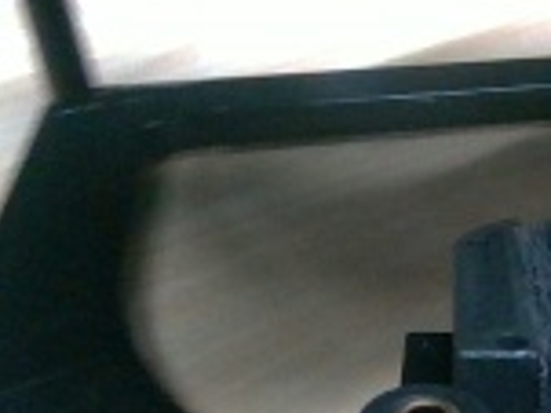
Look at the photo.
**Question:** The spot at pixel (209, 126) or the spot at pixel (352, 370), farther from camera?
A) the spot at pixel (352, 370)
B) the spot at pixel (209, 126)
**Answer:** B

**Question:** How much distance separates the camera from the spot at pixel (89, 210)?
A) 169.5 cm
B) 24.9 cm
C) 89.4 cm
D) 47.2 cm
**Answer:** B

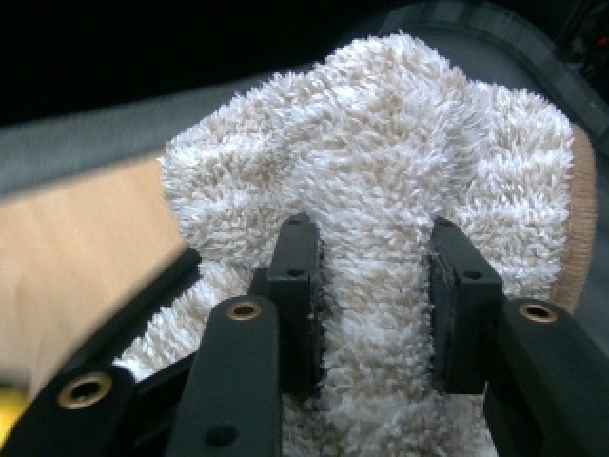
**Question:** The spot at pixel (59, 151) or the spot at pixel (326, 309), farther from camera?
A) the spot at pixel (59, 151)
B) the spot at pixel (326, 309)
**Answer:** A

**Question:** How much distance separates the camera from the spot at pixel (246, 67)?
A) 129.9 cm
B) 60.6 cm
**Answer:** A

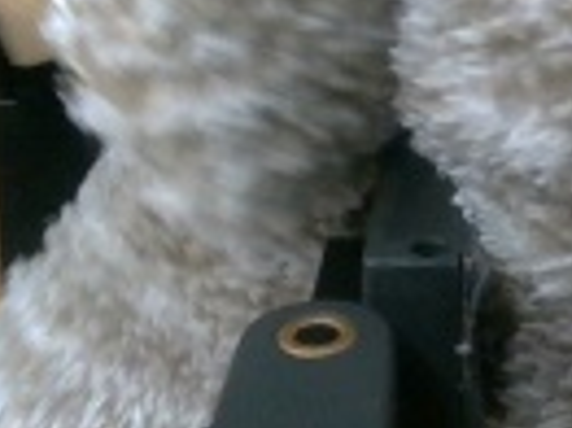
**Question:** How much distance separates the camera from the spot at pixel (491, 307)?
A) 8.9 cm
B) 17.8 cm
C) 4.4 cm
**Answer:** A

